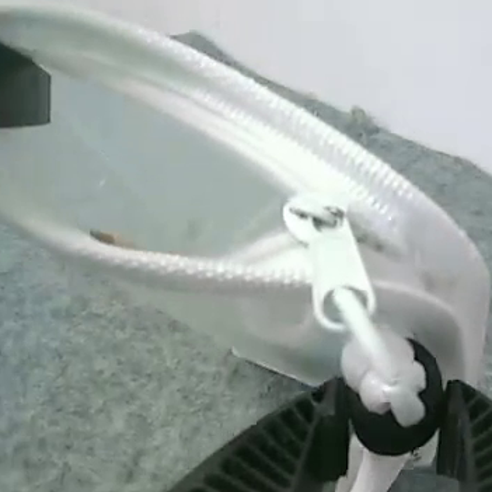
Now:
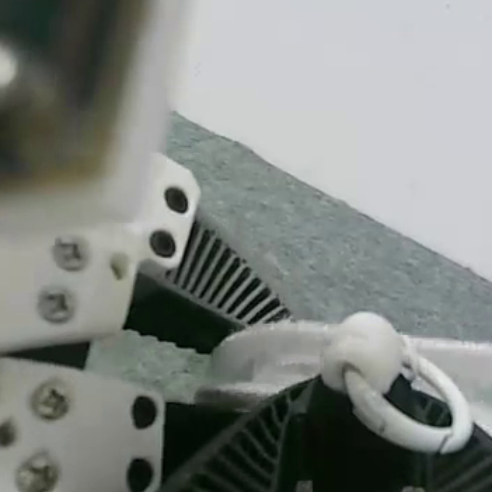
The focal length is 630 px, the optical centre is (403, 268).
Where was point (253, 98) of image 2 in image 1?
[474, 103]
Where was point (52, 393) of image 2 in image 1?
moved
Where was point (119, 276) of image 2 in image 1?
moved
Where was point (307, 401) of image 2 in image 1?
on the gripper
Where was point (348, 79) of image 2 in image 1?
out of view
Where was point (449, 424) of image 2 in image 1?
moved
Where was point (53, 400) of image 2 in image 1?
moved
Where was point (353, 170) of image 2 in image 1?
out of view
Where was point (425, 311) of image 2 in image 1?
out of view
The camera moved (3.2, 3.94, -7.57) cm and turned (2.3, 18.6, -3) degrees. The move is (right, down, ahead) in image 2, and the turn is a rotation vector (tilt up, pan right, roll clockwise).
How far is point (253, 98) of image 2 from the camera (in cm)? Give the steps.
Same point in image 1: (474, 103)
Lens distortion: small
With the camera's turn undone = (474, 103) rotated by (-2.3, -18.6, 3) degrees = (276, 126)
Shift in y = 126 − 98 = 28 px
Pixels from centre = 126 − 268 = -142 px
Depth = (focal length × move down − pixels from centre × move ahead) ÷ shift = (630 × 3.94 − (-142) × (-7.57)) ÷ 28 = (2482.2 − 1074.94) ÷ 28 = 1407.26 ÷ 28 = 50.3 cm
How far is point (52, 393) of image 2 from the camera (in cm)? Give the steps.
Same point in image 1: it moved, so can't triangulate
Depth ≈ 11.5 cm
